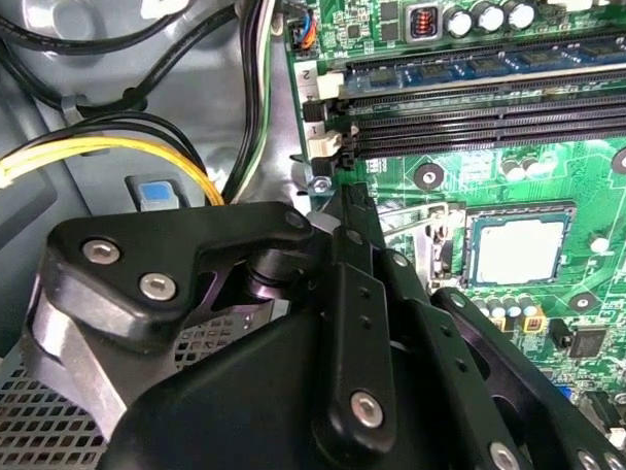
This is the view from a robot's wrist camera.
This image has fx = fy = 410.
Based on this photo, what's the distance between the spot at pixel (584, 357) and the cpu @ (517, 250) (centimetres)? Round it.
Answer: 9 cm
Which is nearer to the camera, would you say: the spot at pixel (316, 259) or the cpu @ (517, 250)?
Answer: the spot at pixel (316, 259)
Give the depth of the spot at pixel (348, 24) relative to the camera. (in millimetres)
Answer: 133 mm
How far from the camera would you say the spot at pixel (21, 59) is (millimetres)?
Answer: 155 mm
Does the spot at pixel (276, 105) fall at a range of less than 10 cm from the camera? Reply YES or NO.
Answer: NO
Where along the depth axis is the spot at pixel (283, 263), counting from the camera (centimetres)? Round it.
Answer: 11 cm
